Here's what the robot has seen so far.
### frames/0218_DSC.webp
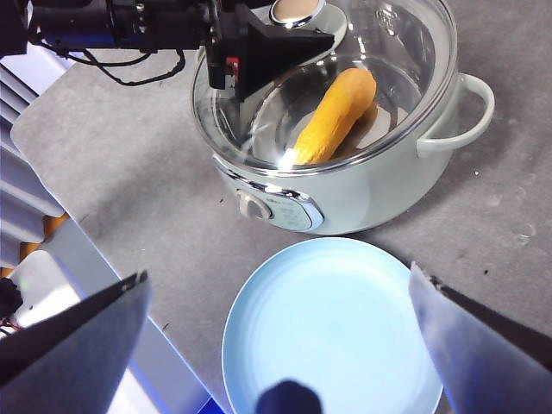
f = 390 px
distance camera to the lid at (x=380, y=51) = 41.8 centimetres.
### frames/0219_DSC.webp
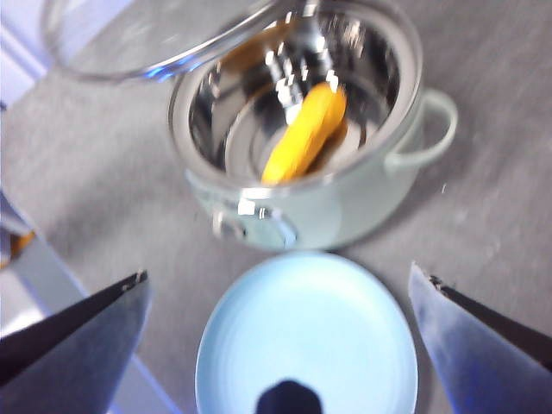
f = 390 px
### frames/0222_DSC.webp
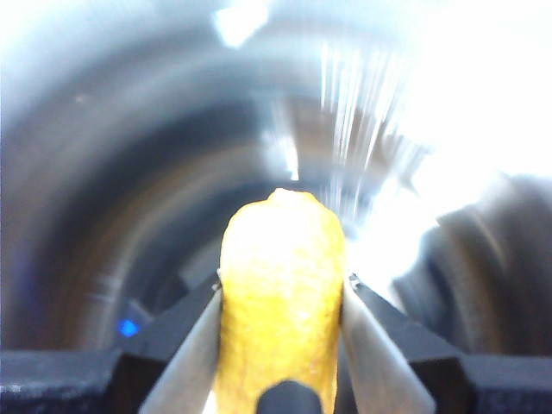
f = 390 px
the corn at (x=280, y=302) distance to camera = 10.6 centimetres.
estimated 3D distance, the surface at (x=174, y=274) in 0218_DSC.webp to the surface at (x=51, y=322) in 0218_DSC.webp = 38.6 centimetres.
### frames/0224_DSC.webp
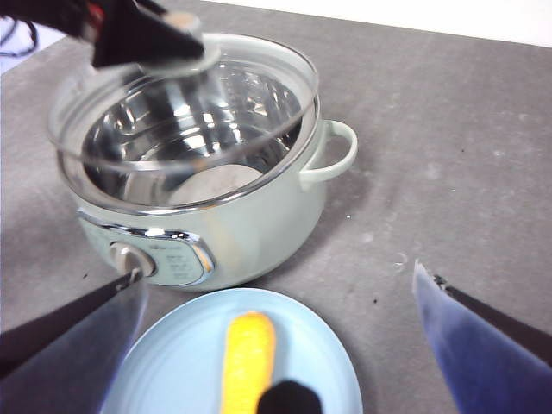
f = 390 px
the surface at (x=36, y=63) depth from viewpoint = 73.0 centimetres.
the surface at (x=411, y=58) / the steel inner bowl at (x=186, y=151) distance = 38.9 centimetres.
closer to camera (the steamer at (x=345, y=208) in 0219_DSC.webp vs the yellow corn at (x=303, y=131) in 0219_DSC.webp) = The steamer.
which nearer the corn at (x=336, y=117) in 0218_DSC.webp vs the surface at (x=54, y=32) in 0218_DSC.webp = The surface at (x=54, y=32) in 0218_DSC.webp.
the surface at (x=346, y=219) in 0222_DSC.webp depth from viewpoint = 20.1 centimetres.
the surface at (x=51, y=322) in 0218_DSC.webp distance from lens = 8.3 centimetres.
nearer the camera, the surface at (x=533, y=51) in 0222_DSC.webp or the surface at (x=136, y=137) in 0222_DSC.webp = The surface at (x=533, y=51) in 0222_DSC.webp.
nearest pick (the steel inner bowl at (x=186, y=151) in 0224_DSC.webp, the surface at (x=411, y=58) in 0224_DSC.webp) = The steel inner bowl at (x=186, y=151) in 0224_DSC.webp.
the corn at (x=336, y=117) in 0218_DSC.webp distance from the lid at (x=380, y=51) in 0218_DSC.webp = 10.1 centimetres.
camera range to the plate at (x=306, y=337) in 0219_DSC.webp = 37.2 centimetres.
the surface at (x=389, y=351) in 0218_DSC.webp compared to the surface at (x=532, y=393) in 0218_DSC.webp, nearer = The surface at (x=532, y=393) in 0218_DSC.webp.
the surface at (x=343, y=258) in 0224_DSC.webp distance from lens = 39.5 centimetres.
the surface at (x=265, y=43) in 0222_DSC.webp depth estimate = 14.5 centimetres.
